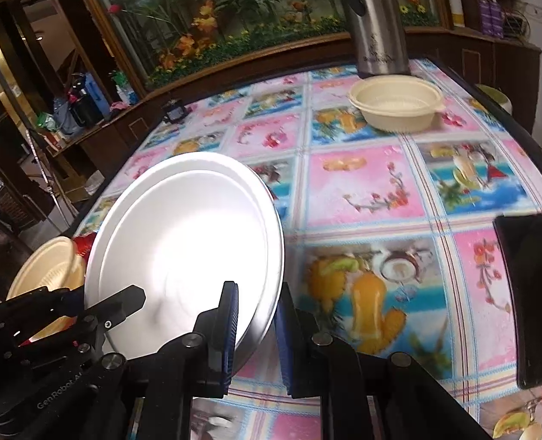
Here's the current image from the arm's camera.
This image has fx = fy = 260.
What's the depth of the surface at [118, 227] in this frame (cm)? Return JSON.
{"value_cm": 18.2}
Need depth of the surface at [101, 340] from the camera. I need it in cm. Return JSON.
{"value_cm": 11.9}
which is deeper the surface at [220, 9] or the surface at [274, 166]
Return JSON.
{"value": "surface at [220, 9]"}
